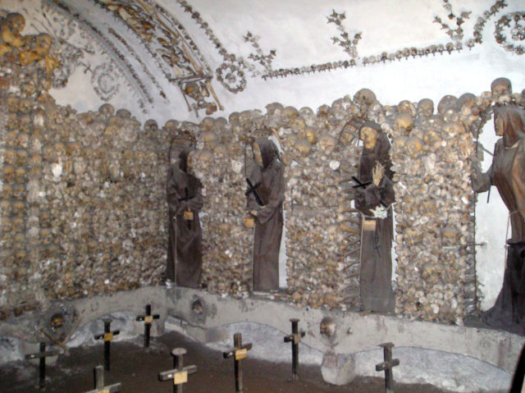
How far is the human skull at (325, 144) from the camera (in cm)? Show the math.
Endpoints: (317, 143), (336, 143)
Physical size ≈ 22.9 cm
Apparent size = 336 − 317 = 19 px
Focal length ≈ 470 px
Distance = focal length × physical size ÷ apparent size = 470 × 22.9 ÷ 19 = 566.5 cm
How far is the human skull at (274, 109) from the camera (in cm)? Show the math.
Endpoints: (266, 110), (283, 106)
Physical size ≈ 23.8 cm
Apparent size = √((283 − 266)² + (110 − 106)²) = 17 px
Distance = focal length × physical size ÷ apparent size = 470 × 23.8 ÷ 17 = 658.0 cm
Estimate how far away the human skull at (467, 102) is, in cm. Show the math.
Endpoints: (457, 101), (475, 101)
Physical size ≈ 18.0 cm
Apparent size = 475 − 457 = 18 px
Distance = focal length × physical size ÷ apparent size = 470 × 18.0 ÷ 18 = 470.0 cm
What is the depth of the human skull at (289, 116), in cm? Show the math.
Endpoints: (290, 106), (290, 123)
Physical size ≈ 22.5 cm
Apparent size = 123 − 106 = 17 px
Distance = focal length × physical size ÷ apparent size = 470 × 22.5 ÷ 17 = 622.1 cm
